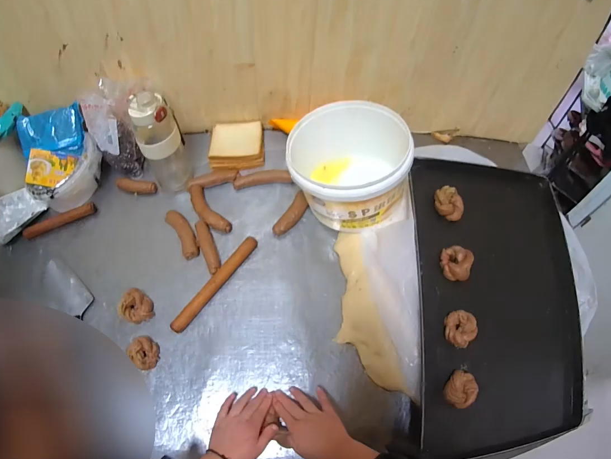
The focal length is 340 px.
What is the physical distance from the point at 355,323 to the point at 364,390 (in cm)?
13.1

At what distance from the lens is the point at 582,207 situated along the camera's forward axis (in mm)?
1577

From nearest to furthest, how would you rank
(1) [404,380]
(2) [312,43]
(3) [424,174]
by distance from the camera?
(1) [404,380] → (2) [312,43] → (3) [424,174]

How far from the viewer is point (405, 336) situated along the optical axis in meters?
0.573

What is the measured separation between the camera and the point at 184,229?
2.292ft

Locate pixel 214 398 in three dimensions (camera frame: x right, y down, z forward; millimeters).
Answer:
(-163, 309, 560)

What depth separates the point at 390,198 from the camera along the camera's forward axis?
63.2 centimetres

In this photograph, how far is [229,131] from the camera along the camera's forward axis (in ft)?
2.665

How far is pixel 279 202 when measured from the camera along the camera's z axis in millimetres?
751

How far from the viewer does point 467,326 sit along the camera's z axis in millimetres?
558

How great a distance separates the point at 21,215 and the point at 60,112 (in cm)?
31.7

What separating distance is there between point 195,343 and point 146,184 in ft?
1.273

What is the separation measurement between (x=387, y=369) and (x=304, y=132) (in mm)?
546

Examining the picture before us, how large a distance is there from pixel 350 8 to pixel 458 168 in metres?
0.426

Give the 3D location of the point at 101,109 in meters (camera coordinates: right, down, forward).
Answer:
(-0.467, -0.277, 0.654)

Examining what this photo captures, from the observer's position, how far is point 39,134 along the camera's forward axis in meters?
0.645

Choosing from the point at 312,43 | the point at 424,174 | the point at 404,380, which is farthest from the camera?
the point at 424,174

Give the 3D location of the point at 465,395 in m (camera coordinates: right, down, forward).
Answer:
(0.287, 0.292, 0.510)

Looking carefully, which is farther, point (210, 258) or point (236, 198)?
point (236, 198)

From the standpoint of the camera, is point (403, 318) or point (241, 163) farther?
point (241, 163)

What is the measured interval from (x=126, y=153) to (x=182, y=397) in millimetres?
572

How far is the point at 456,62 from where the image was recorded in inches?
26.31

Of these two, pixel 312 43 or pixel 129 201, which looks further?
pixel 129 201
